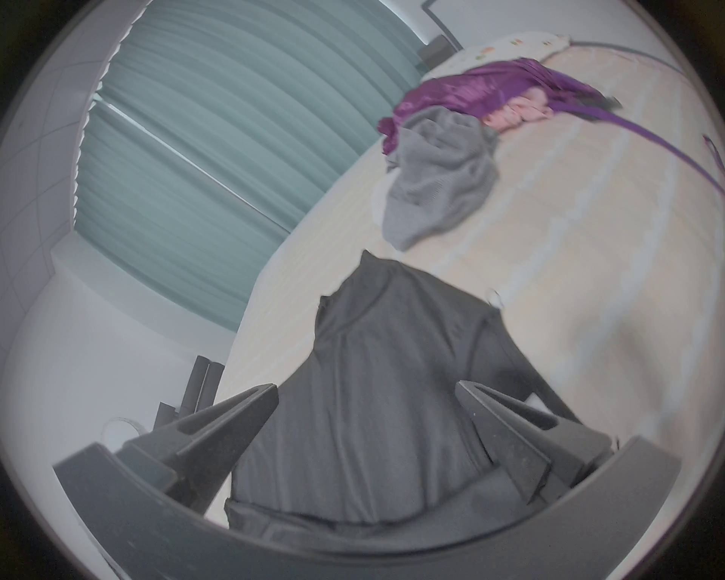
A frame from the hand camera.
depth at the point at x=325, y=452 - 18.7 cm.
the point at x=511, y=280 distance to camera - 14.9 cm.
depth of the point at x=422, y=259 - 24.3 cm.
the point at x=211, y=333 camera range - 209.1 cm.
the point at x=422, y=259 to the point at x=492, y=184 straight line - 13.7 cm.
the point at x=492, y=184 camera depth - 20.4 cm.
